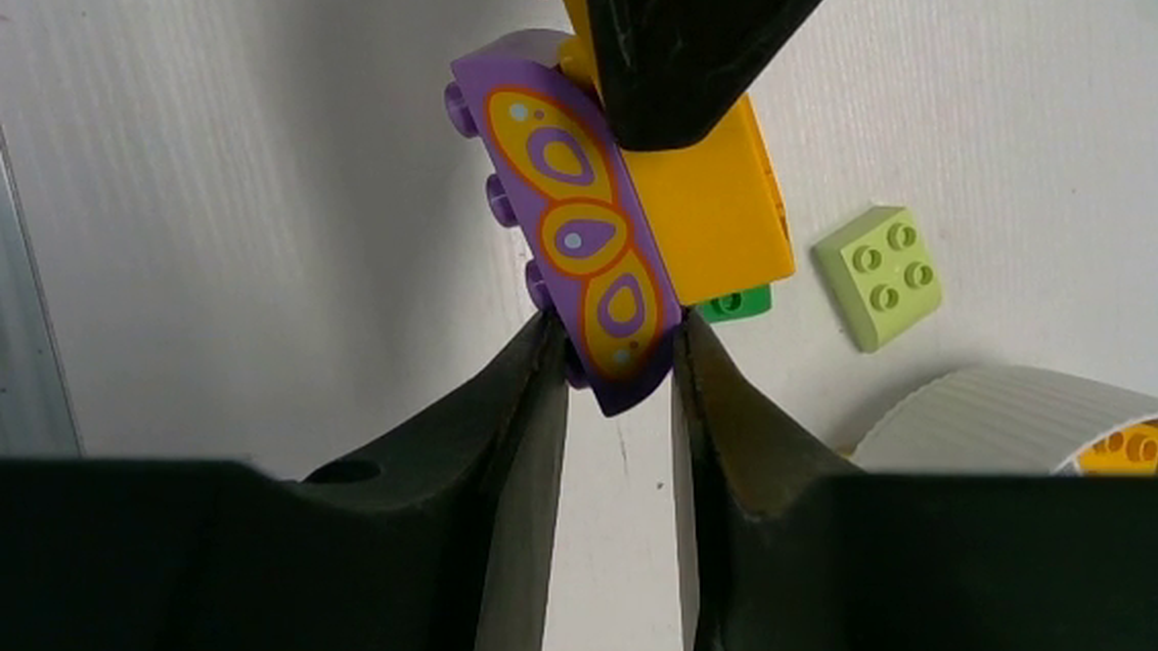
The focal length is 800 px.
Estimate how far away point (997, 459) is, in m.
0.23
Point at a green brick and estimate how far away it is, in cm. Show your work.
Pixel: (874, 265)
Endpoints: (854, 219), (907, 328)
Size in the image = sqrt((907 - 854)^2 + (328 - 219)^2) = 121 px
Actual size: about 4.4 cm
Depth = focal length * actual size / size in the image = 800 * 4.4 / 121 = 29.1 cm
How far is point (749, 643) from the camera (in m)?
0.06
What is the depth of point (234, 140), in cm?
23.4
